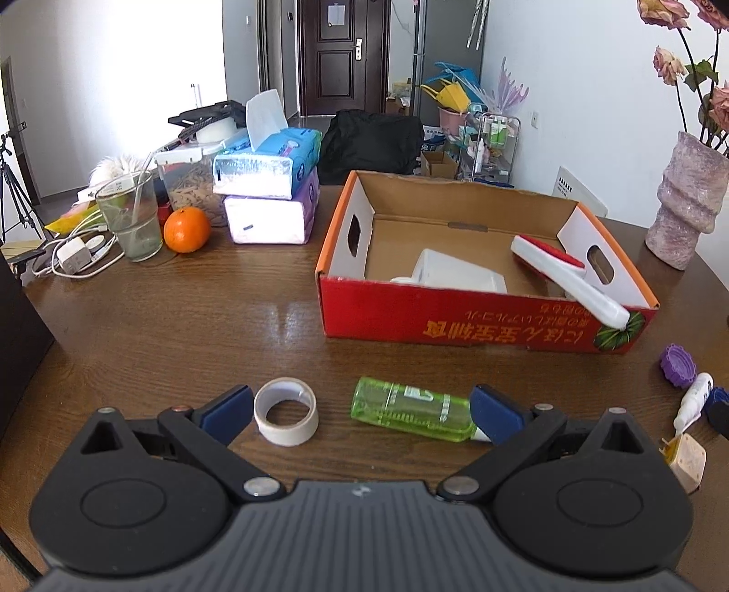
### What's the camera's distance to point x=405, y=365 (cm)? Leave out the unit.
28.1

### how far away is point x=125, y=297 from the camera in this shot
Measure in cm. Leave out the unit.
33.6

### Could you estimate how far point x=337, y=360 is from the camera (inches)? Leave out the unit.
11.2

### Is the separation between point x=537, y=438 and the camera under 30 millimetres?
No.

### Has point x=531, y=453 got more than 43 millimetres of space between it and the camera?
Yes.

